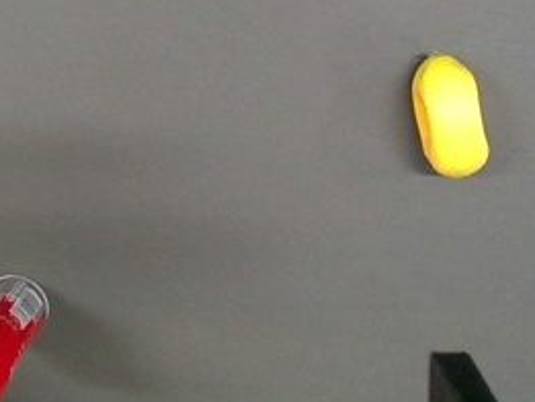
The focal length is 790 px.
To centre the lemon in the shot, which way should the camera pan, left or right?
Right.
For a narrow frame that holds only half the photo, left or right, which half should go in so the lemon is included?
Right.
